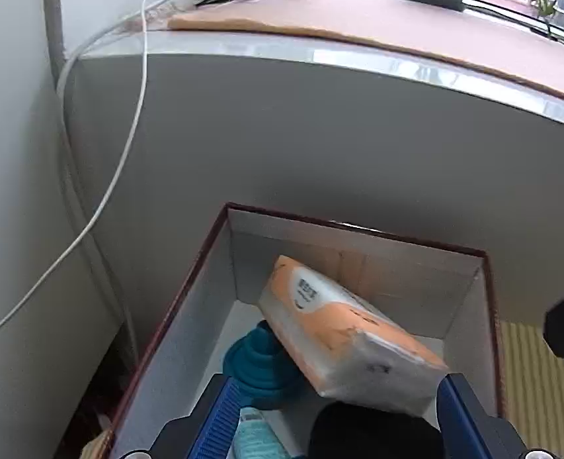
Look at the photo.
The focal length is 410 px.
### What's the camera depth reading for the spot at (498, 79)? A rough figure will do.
~0.26 metres.

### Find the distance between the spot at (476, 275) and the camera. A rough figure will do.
~0.26 metres.

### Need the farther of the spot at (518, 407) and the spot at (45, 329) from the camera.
The spot at (45, 329).

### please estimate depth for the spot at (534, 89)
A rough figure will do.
~0.25 metres.

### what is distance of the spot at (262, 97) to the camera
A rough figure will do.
~0.26 metres.

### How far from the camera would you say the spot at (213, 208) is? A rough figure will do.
~0.33 metres.

